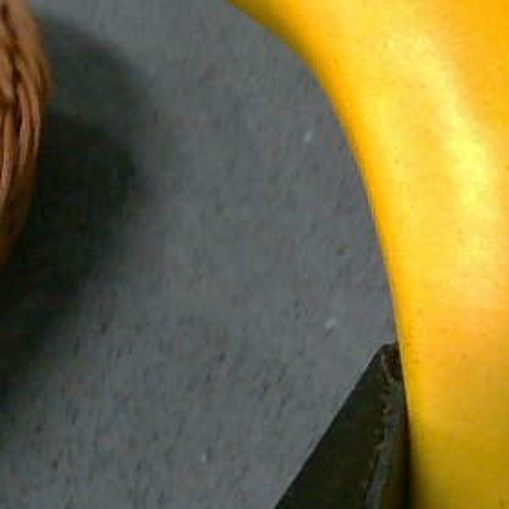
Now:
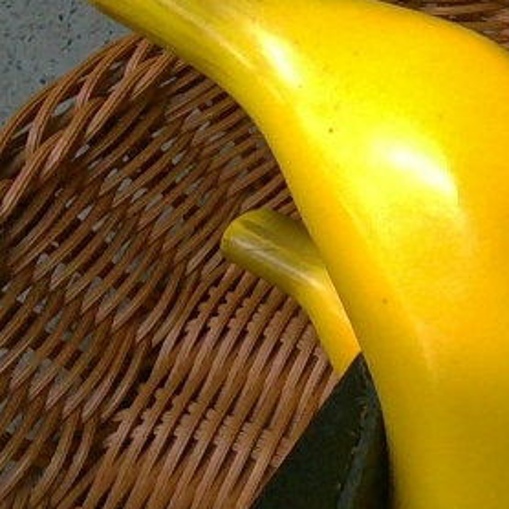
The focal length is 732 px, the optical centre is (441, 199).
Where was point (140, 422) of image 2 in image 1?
out of view
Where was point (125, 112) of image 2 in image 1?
out of view
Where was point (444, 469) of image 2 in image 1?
moved
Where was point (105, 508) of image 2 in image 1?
out of view
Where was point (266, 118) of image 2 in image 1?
moved
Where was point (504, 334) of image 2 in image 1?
moved
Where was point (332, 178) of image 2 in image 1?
moved
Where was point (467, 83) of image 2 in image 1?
moved
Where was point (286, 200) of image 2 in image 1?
out of view
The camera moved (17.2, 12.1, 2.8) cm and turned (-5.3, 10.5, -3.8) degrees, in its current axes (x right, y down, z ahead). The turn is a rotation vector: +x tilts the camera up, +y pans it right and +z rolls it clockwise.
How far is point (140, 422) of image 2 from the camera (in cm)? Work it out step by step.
Same point in image 1: out of view, so can't triangulate
Depth by eye ≈ 19.2 cm
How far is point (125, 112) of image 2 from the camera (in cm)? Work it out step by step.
Same point in image 1: out of view, so can't triangulate
Depth by eye ≈ 17.6 cm
